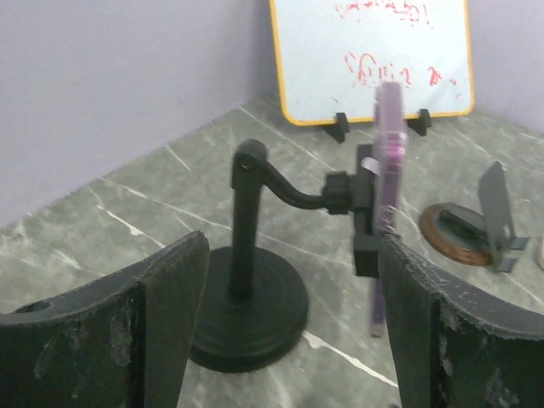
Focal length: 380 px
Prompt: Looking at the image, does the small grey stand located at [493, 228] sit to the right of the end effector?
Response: Yes

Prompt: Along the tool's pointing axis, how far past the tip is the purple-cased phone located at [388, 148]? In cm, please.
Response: 3.1 centimeters

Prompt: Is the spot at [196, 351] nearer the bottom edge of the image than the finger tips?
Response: Yes

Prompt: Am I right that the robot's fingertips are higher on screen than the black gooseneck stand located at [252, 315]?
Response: Yes

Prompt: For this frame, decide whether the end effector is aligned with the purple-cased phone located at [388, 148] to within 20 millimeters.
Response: No

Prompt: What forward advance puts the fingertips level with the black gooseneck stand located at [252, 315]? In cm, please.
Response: 3.2 centimeters

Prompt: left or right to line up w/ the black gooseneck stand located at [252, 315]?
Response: Left

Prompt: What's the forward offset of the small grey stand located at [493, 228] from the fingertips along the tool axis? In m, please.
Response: 0.135 meters

